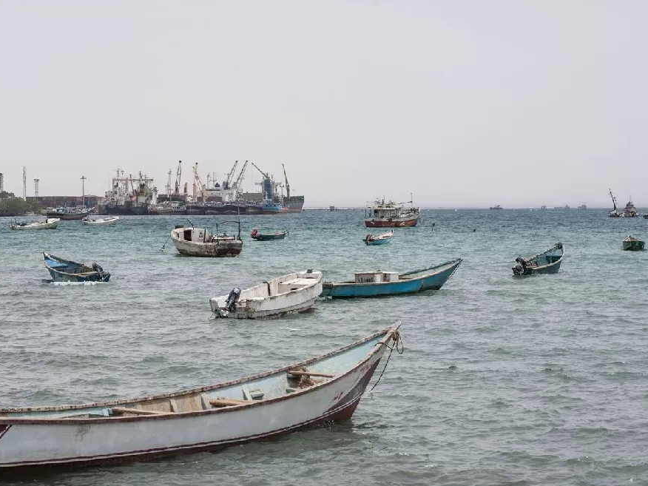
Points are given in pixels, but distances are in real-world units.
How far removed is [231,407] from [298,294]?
58.5 feet

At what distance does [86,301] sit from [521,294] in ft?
73.9

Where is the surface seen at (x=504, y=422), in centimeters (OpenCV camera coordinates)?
(411, 406, 1708)

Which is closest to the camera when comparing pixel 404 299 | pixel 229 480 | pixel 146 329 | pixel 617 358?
pixel 229 480

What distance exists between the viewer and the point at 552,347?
2519 centimetres

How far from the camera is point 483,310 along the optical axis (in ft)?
113

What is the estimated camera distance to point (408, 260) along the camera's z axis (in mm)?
69696

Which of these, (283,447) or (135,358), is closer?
(283,447)

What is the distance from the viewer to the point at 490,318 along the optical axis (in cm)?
3190

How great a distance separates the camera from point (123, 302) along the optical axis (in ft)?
122

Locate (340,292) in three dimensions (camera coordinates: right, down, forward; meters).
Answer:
(0.82, 2.45, 37.15)

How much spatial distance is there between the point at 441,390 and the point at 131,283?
30288 mm

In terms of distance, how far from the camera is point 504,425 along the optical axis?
16.8 m

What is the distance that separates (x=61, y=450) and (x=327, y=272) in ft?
143

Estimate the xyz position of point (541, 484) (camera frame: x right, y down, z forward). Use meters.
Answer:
(3.96, 4.41, 13.72)

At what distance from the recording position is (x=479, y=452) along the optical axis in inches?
602

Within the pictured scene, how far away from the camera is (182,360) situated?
23.6 meters

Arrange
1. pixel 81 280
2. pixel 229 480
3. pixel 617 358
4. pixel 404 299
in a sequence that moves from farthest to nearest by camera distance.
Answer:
1. pixel 81 280
2. pixel 404 299
3. pixel 617 358
4. pixel 229 480

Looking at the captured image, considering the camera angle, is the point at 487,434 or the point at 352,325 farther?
the point at 352,325

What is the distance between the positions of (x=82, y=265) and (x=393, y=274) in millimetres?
20505

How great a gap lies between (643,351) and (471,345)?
5.48 m

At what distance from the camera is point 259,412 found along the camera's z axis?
14918 mm

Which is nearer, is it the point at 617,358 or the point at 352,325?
the point at 617,358
